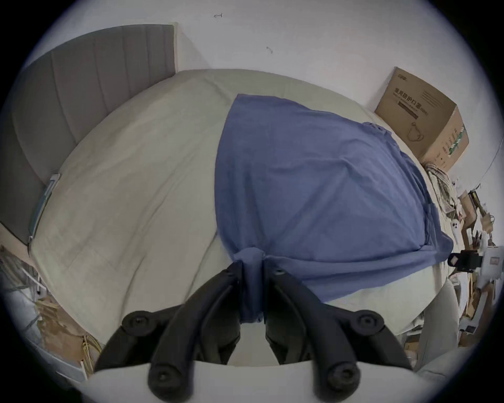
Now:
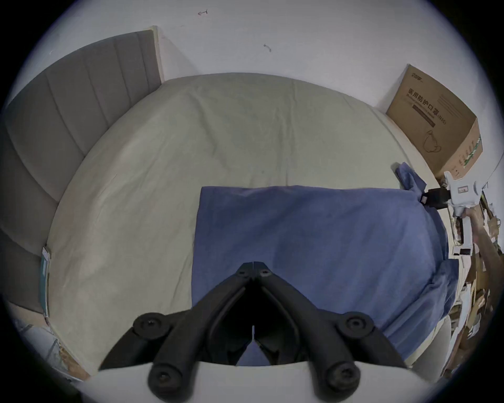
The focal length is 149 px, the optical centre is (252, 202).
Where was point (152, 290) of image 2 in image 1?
[170, 164]
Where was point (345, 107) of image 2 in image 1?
[334, 99]
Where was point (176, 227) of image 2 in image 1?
[200, 131]
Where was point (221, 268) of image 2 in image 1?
[232, 148]
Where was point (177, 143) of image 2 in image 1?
[200, 99]
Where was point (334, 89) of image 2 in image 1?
[327, 88]
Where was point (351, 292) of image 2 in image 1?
[337, 183]
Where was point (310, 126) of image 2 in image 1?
[299, 102]
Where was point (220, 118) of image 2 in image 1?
[232, 91]
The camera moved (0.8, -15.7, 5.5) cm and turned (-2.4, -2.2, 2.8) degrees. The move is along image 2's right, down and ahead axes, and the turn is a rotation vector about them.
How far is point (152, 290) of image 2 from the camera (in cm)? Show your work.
Match in image 1: (170, 164)
Lens distortion: too large to triangulate
Depth by eye ≈ 12.8 cm
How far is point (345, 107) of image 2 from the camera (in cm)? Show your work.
Match in image 1: (334, 99)
Lens distortion: too large to triangulate
Depth by eye ≈ 47.0 cm
